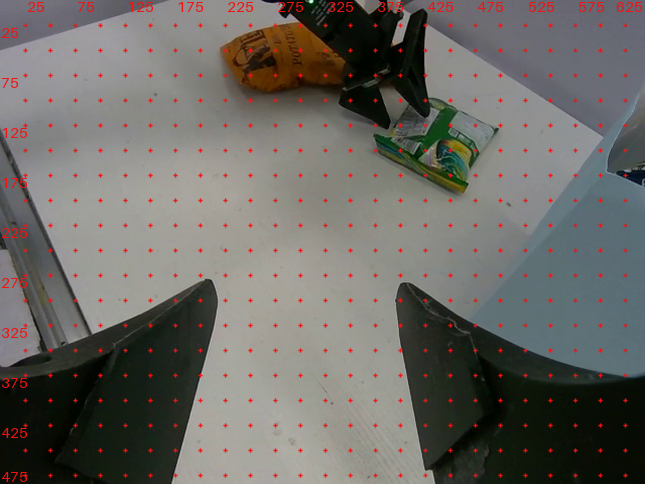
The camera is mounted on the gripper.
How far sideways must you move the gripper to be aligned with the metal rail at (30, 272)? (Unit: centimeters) left 31.8 cm
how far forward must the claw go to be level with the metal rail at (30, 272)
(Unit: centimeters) roughly 16.8 cm
